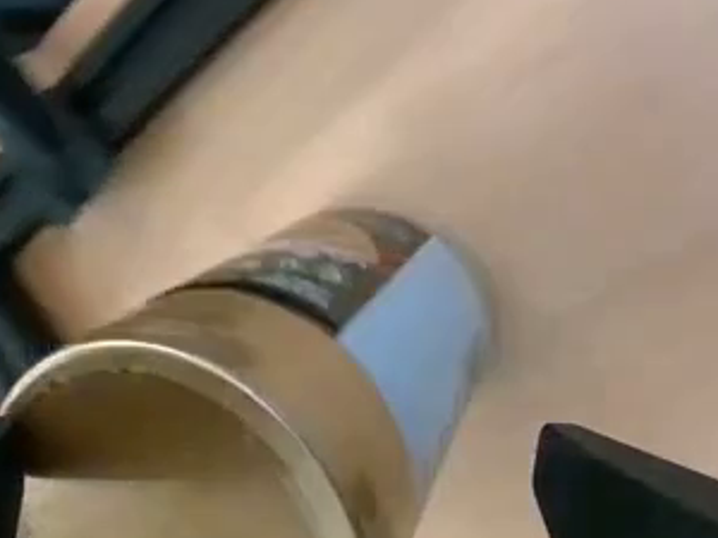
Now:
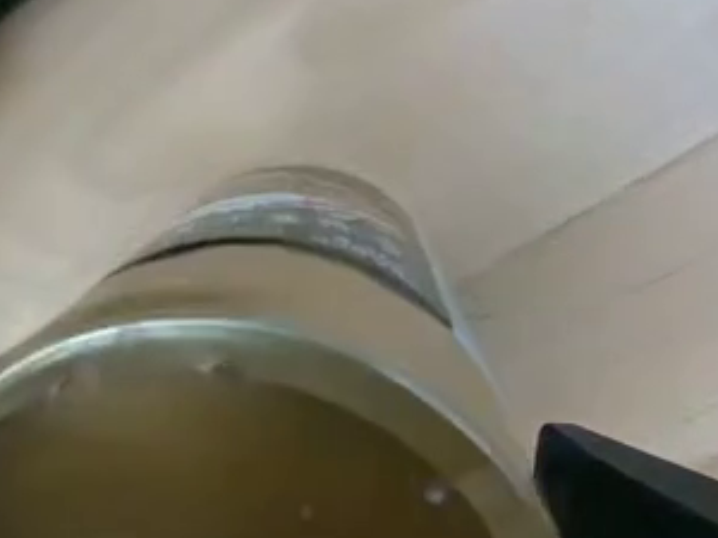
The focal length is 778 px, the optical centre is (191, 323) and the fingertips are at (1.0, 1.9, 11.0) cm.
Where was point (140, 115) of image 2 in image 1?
[272, 175]
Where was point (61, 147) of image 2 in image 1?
[211, 202]
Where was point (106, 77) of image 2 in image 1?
[246, 145]
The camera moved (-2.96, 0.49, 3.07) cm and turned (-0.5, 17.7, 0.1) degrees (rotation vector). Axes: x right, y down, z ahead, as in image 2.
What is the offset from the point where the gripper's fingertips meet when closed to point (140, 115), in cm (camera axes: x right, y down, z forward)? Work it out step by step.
In image 1: (272, 175)
Lens distortion: small
With the camera's turn undone = (272, 175) rotated by (0.5, -17.7, -0.1) degrees = (29, 166)
Shift in x = 29 - 140 = -111 px
Pixels from centre = 29 - 191 = -162 px
Depth = (focal length * move right - pixels from centre * move ahead) / shift = (778 * (-2.96) - (-162) * 3.07) / (-111) = (-2302.88 - (-497.34)) / (-111) = -1805.54 / (-111) = 16.3 cm
Right of the camera = (x - centre x) * depth / focal length = (140 - 191) * 16.3 / 778 = -1.1 cm
Down from the camera = (y - centre y) * depth / focal length = (115 - 323) * 16.3 / 778 = -4.4 cm
Offset = (right, down, depth) - fingertips = (-1.1, -4.4, 16.3) - (1.0, 1.9, 11.0) = (-2.1, -6.3, 5.3) cm
If I closed now, would that point be between the fingertips? no
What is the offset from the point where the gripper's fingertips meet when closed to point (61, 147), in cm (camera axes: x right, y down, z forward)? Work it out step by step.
In image 1: (211, 202)
Lens distortion: small
With the camera's turn undone = (211, 202) rotated by (0.5, -17.7, -0.1) degrees = (-36, 190)
Shift in x = -36 - 61 = -97 px
Pixels from centre = -36 - 191 = -227 px
Depth = (focal length * move right - pixels from centre * move ahead) / shift = (778 * (-2.96) - (-227) * 3.07) / (-97) = (-2302.88 - (-696.89)) / (-97) = -1605.99 / (-97) = 16.6 cm
Right of the camera = (x - centre x) * depth / focal length = (61 - 191) * 16.6 / 778 = -2.8 cm
Down from the camera = (y - centre y) * depth / focal length = (147 - 323) * 16.6 / 778 = -3.8 cm
Offset = (right, down, depth) - fingertips = (-2.8, -3.8, 16.6) - (1.0, 1.9, 11.0) = (-3.8, -5.7, 5.6) cm
If I closed now, would that point be between the fingertips? no
